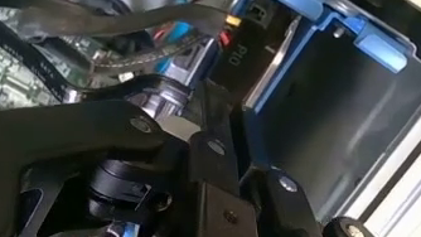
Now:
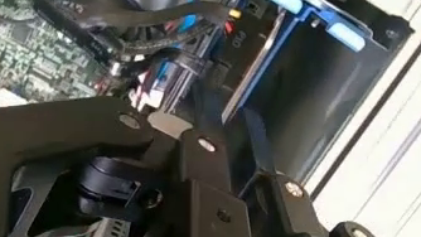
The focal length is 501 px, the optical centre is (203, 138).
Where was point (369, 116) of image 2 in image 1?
[410, 156]
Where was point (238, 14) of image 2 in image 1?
[238, 21]
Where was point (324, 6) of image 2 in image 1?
[352, 12]
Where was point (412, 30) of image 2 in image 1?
out of view
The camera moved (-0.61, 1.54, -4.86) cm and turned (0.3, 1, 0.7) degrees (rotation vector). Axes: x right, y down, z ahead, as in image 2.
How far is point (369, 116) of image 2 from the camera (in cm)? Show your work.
Same point in image 1: (410, 156)
Lens distortion: small
Without the rotation = (410, 156) rotated by (-0.3, -1, -0.7) degrees = (400, 156)
Parallax in y = 156 − 116 = 40 px
Pixels from centre = 156 − 138 = 18 px
Depth = (focal length × move down − pixels from centre × move ahead) / parallax = (501 × 1.54 − 18 × (-4.86)) / 40 = (771.54 − (-87.48)) / 40 = 859.02 / 40 = 21.5 cm
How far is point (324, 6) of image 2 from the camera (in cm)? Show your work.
Same point in image 1: (352, 12)
Lens distortion: small
Without the rotation = (352, 12) rotated by (-0.3, -1, -0.7) degrees = (341, 14)
Parallax in x = 341 − 324 = 17 px
Pixels from centre = 341 − 203 = 138 px
Depth = (focal length × move right − pixels from centre × move ahead) / parallax = (501 × (-0.61) − 138 × (-4.86)) / 17 = (-305.61 − (-670.68)) / 17 = 365.07 / 17 = 21.5 cm
